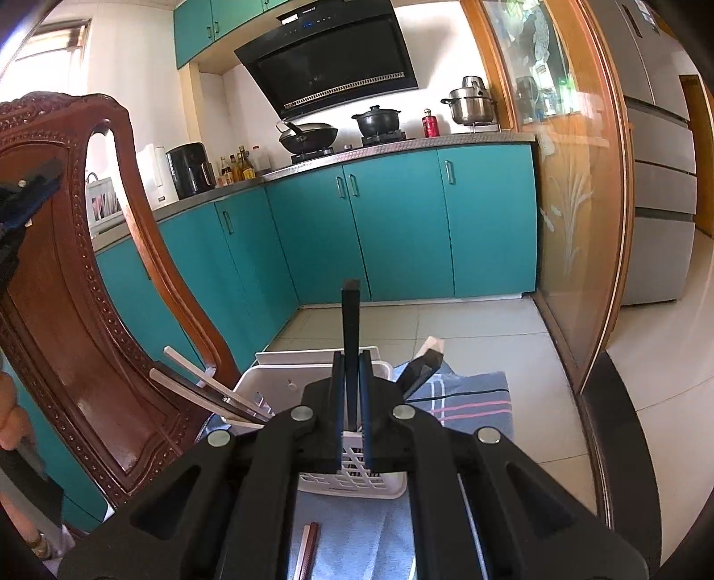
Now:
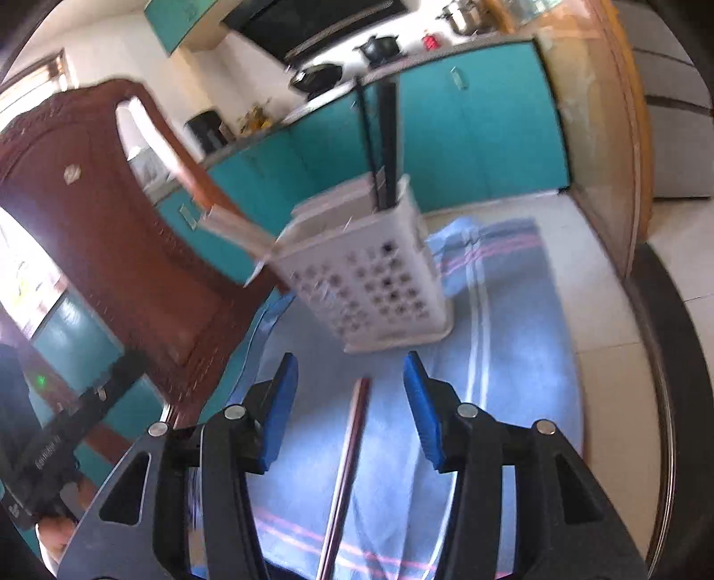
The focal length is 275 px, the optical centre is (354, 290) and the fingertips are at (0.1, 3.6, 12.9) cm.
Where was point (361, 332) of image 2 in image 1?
[314, 482]
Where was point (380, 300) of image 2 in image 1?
[339, 473]
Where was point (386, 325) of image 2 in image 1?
[340, 484]
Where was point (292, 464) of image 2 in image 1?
out of view
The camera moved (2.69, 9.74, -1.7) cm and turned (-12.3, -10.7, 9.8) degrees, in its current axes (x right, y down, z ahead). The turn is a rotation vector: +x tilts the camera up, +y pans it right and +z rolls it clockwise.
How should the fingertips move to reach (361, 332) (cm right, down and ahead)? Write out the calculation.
In image 1: (314, 482)
Lens distortion: too large to triangulate
Estimated depth ≈ 27.7 cm
Right of the camera = (x − centre x) × depth / focal length = (361 − 354) × 27.7 / 275 = 0.7 cm
Down from the camera = (y − centre y) × depth / focal length = (332 − 290) × 27.7 / 275 = 4.2 cm
Offset = (right, down, depth) − fingertips = (0.7, 4.2, 27.7) − (0.1, 3.6, 12.9) = (0.6, 0.6, 14.8) cm
If I closed now, would that point be between the fingertips? no
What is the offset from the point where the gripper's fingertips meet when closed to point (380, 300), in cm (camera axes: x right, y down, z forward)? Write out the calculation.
In image 1: (339, 473)
Lens distortion: too large to triangulate
Estimated depth ≈ 23.6 cm
Right of the camera = (x − centre x) × depth / focal length = (380 − 354) × 23.6 / 275 = 2.2 cm
Down from the camera = (y − centre y) × depth / focal length = (300 − 290) × 23.6 / 275 = 0.9 cm
Offset = (right, down, depth) − fingertips = (2.2, 0.9, 23.6) − (0.1, 3.6, 12.9) = (2.1, -2.7, 10.7) cm
If I closed now, would that point be between the fingertips? no
